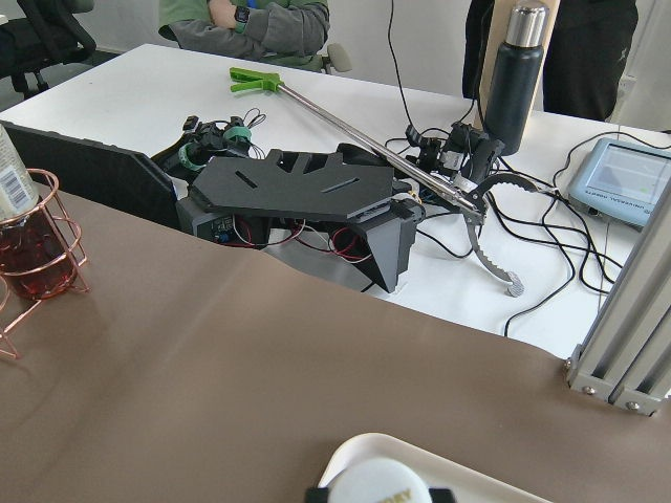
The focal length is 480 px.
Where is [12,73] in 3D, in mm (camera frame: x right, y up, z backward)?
(-1493, 811, -2218)

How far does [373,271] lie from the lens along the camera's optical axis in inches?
24.20

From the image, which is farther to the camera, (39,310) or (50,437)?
(39,310)

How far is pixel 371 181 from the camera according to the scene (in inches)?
23.38

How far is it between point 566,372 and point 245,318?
0.29 meters

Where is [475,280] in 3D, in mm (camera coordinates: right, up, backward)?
(184, -40, -643)

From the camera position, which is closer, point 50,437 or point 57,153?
point 50,437

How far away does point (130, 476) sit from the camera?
1.174 ft

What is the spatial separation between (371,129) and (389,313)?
0.56 metres

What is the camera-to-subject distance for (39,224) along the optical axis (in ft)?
1.44

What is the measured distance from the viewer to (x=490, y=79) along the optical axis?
0.85m

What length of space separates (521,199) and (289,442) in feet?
1.85

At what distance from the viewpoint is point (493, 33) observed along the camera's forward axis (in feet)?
2.68

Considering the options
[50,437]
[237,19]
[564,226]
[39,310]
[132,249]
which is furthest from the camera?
[237,19]

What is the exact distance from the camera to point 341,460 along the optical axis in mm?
355

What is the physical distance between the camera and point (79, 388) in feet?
1.36

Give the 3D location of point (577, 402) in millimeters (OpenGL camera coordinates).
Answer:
(194, -124, -391)

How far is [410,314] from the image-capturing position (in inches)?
18.31

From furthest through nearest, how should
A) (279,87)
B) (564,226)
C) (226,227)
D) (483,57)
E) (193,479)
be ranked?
(279,87), (483,57), (564,226), (226,227), (193,479)

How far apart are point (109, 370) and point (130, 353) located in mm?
22

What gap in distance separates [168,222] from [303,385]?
1.140 feet

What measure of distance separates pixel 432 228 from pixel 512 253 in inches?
4.62
